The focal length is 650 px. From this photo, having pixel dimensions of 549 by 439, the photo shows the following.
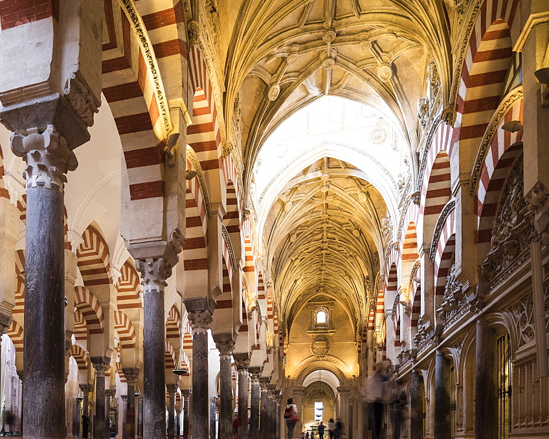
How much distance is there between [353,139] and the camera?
19631 mm

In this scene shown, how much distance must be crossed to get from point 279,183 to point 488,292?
10997mm

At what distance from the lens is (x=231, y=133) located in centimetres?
1277

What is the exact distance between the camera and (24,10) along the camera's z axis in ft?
17.2

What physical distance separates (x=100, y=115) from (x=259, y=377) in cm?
1246

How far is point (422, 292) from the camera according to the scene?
44.0ft

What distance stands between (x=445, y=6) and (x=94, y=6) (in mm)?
8089

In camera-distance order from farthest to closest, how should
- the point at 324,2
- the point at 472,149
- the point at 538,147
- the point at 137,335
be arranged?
the point at 137,335
the point at 324,2
the point at 472,149
the point at 538,147

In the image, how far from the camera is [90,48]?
17.3 ft

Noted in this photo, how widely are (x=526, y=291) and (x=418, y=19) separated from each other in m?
6.40

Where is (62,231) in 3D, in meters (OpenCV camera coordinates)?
(-1.63, 0.09, 5.04)

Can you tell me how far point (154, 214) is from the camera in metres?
7.88

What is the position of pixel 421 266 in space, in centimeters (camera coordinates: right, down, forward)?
(309, 99, 1377)

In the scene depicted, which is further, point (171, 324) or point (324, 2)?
point (171, 324)

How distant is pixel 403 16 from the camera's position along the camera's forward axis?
13.2 m

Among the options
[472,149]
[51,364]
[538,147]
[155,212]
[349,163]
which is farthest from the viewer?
[349,163]

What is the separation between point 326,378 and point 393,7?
1262 inches

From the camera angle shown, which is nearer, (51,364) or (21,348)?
(51,364)

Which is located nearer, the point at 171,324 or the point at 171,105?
the point at 171,105

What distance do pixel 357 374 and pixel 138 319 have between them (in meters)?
20.3

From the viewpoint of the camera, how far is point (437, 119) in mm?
12517

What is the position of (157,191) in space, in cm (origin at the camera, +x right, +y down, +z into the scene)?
(-141, -34, 790)

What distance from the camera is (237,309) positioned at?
13.6 metres
